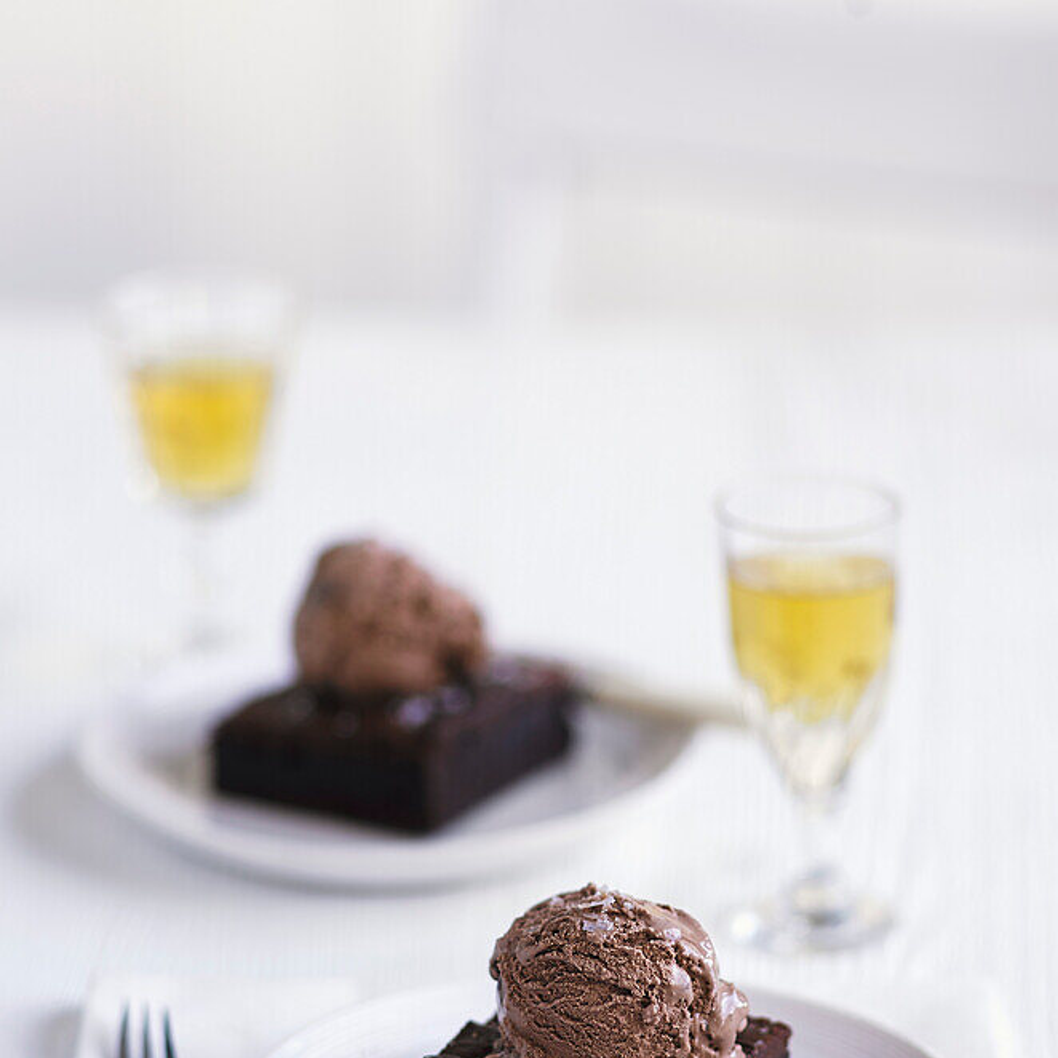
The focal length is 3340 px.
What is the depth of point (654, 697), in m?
1.062
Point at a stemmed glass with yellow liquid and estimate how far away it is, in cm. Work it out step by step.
Pixel: (812, 675)
Opposite edges: (806, 478), (815, 945)
Apparent size = sqrt((815 - 806)^2 + (945 - 478)^2) = 467 px
Actual size: about 13.4 cm
Distance = focal length * actual size / apparent size = 3340 * 13.4 / 467 = 95.8 cm
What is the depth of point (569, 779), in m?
1.053
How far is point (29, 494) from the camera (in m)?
1.333
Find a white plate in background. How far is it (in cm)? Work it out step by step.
Pixel: (349, 851)
Opposite edges: (85, 771), (628, 809)
Apparent size = sqrt((628 - 85)^2 + (809 - 771)^2) = 544 px
Actual size: about 16.7 cm
Distance = focal length * actual size / apparent size = 3340 * 16.7 / 544 = 102.5 cm
